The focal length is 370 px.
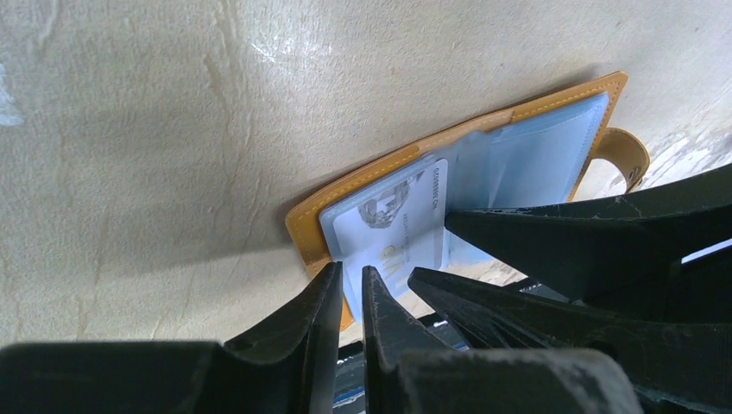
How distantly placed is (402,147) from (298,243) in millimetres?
55

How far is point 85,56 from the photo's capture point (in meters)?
0.079

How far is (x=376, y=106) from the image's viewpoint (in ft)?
0.408

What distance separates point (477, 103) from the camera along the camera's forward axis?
0.481 ft

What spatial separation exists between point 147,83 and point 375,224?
0.312ft

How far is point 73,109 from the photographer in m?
0.085

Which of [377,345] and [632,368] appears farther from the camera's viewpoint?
[632,368]

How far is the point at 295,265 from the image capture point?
16.1cm

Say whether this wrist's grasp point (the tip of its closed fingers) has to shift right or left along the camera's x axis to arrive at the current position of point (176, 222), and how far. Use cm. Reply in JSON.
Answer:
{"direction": "left", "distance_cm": 5.4}

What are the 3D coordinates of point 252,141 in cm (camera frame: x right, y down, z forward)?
(-3.6, -2.1, 11.1)

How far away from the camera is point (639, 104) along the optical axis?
0.687ft

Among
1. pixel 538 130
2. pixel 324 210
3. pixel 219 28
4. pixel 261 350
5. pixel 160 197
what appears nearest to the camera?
pixel 261 350

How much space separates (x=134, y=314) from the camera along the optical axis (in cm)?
13.6

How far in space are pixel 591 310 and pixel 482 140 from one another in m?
0.075

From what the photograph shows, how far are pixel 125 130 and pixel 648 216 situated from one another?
16.4 centimetres

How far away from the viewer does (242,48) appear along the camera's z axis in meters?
0.093

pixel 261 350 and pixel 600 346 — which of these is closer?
pixel 261 350

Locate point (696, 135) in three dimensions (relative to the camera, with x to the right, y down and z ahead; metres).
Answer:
(0.252, -0.058, 0.285)

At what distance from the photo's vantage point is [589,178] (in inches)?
9.61

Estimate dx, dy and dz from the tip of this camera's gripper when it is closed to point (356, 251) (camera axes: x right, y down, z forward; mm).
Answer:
(1, -6, 13)

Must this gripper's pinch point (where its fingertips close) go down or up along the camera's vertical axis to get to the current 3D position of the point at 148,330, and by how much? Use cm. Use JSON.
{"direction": "down", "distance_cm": 2.3}

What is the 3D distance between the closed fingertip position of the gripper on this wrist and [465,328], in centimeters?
5.7

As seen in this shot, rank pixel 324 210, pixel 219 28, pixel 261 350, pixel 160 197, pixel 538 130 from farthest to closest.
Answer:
pixel 538 130 > pixel 324 210 > pixel 160 197 > pixel 219 28 > pixel 261 350

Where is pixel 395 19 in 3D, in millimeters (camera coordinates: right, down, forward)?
(7, -55, 107)

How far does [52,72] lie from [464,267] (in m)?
0.220

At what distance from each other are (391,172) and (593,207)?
0.265 feet
